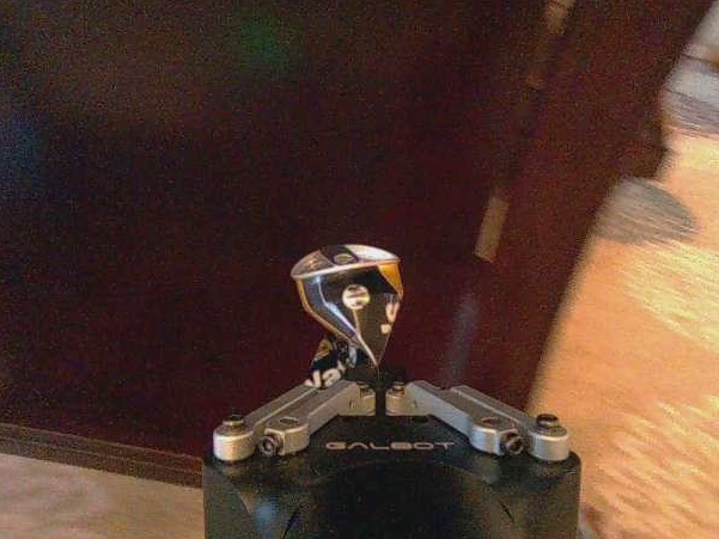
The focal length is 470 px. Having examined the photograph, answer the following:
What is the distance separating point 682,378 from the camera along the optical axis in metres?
0.813

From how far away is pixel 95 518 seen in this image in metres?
0.572

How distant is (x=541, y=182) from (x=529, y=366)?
183 mm

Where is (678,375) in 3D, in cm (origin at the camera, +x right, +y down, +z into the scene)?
(55.6, 18.6, 81.7)

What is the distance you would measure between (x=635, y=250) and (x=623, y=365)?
38.9 cm

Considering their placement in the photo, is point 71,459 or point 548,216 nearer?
point 548,216

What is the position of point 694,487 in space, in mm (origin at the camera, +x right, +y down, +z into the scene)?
(472, 308, 664)

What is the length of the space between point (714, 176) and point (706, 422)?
1044 millimetres

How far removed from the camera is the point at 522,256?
385mm

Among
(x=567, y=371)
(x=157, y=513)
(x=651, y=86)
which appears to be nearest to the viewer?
(x=651, y=86)

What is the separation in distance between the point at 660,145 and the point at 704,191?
1.406 feet

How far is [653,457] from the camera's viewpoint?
2.276 feet

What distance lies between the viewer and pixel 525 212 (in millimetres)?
362

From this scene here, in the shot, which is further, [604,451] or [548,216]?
[604,451]

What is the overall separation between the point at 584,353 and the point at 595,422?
0.477ft

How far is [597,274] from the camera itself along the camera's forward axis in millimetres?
1020

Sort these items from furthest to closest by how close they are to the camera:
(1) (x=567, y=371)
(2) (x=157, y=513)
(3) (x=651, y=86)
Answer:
(1) (x=567, y=371) → (2) (x=157, y=513) → (3) (x=651, y=86)

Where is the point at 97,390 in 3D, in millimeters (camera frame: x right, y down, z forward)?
(-363, 167, 637)

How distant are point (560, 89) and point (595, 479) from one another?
58.4 cm

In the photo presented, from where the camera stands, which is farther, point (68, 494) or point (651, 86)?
point (68, 494)

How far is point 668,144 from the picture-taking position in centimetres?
108.7

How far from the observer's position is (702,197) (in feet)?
4.373

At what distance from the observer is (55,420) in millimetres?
592
